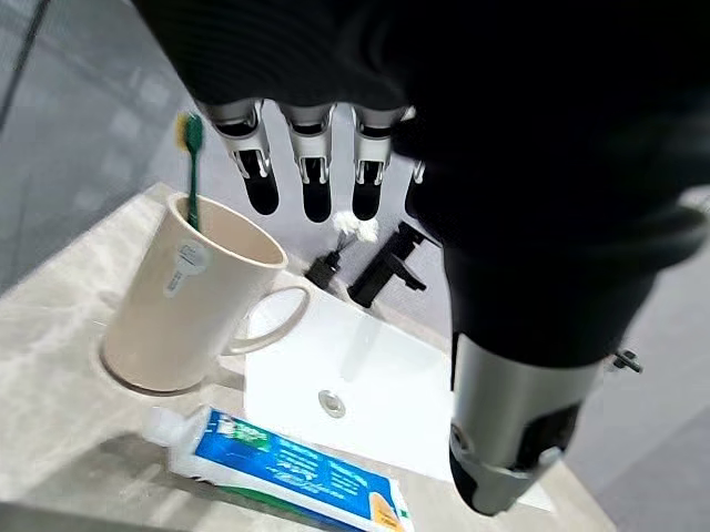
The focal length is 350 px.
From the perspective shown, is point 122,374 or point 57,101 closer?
point 122,374

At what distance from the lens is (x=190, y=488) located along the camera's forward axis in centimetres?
20.8

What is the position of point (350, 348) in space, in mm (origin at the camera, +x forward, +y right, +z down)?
(608, -21, 111)

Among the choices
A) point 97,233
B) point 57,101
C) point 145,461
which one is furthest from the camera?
point 57,101

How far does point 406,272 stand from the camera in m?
0.598

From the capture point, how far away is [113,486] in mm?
186

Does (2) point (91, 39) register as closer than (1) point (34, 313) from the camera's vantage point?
No

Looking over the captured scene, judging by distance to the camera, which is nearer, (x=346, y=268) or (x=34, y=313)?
(x=34, y=313)

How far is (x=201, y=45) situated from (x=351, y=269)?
604 millimetres

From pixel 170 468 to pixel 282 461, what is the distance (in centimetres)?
7.2

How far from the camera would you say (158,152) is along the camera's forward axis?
508 mm

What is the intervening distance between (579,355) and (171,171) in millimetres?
591

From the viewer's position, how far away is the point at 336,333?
592 mm

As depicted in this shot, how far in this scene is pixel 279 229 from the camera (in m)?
0.602

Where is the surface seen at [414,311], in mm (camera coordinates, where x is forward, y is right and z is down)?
(751, 114, 57)

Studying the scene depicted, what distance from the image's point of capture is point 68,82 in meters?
0.445

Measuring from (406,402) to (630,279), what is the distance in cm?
59.2

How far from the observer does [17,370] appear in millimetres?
186

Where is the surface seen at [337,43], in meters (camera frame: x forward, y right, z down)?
(0.063, -0.004, -0.043)

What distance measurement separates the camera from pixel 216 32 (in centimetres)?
6.7

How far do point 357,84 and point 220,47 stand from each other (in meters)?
0.028

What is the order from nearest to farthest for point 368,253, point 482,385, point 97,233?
point 482,385, point 97,233, point 368,253

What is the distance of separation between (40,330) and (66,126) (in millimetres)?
399
